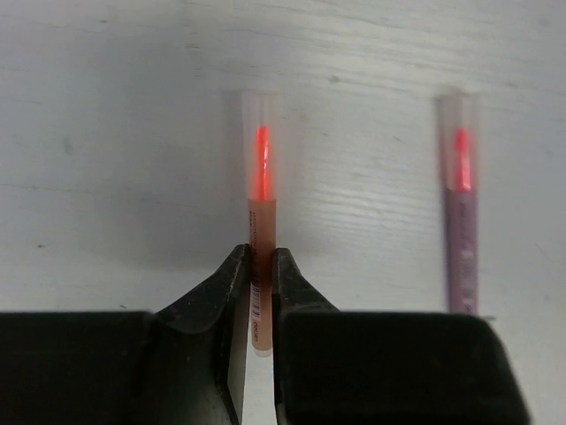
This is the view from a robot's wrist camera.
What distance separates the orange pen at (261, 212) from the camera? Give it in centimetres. 14.0 cm
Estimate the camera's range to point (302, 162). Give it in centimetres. 14.9 cm
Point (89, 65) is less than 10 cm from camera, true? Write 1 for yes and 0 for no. 0
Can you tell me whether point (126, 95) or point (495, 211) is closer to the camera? point (126, 95)
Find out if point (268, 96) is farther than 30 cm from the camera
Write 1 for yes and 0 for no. 0
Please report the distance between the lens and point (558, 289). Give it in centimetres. 17.6 cm
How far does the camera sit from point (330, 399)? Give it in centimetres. 2.9 cm
